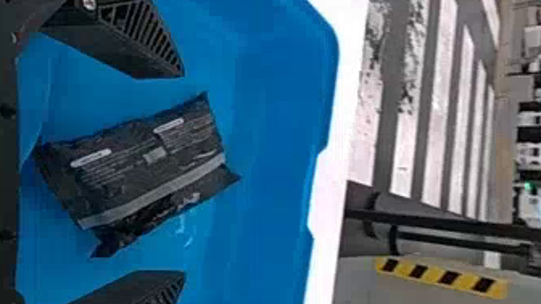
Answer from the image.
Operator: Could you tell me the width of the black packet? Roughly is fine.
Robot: about 73 mm
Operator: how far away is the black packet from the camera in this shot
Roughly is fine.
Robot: about 227 mm
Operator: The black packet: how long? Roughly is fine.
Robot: about 114 mm
